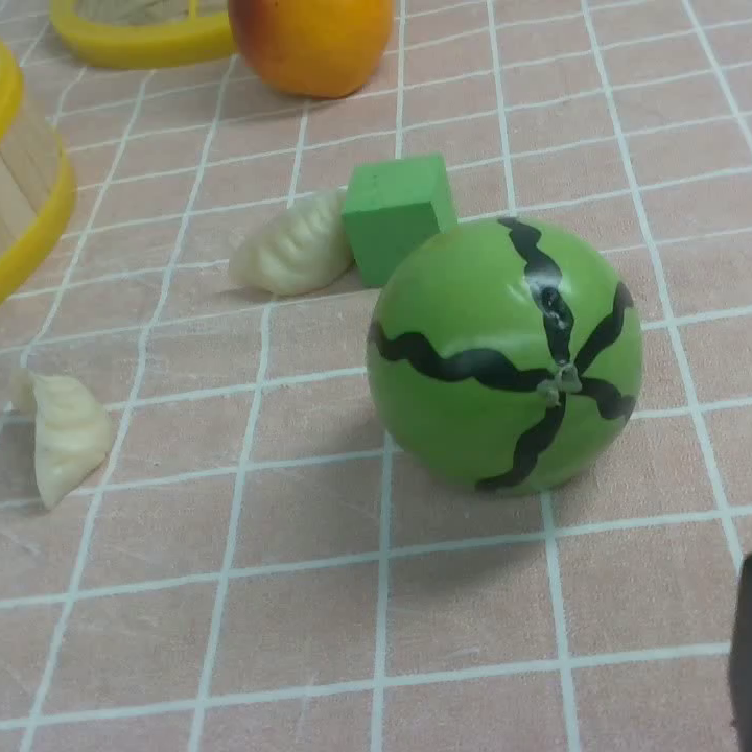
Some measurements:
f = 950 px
Question: Is the toy watermelon nearer the camera than the green cube, or is it the reverse? Answer in a sentence.
Answer: Of the toy watermelon and the green cube, the camera is closer to the toy watermelon.

Question: How wide do my fingers need to spread to hold the toy watermelon? Answer in a sentence.
Answer: The width of the toy watermelon is 2.9 inches.

Question: Next, the distance between the orange pear located at [312, 42] and the green cube located at [396, 226]. Answer in a sentence.
Answer: From the orange pear to the green cube it is 6.0 inches.

